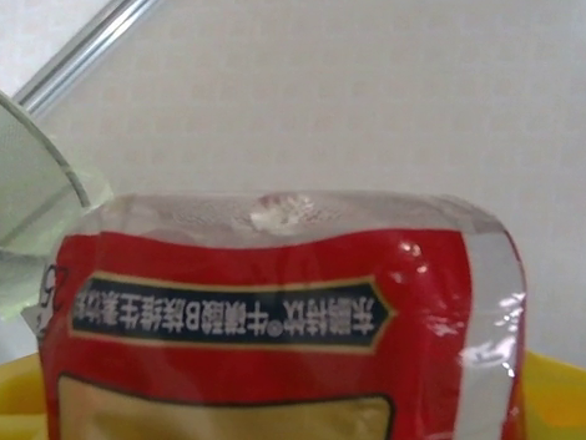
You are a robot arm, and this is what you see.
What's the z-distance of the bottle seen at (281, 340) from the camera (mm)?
56 mm

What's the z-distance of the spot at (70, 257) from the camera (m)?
0.061 m

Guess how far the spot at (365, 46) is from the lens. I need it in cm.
70.9 cm

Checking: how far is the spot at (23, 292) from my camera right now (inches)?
14.5 in

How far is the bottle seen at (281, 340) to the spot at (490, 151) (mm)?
688 mm

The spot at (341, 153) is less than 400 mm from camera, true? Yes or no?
no

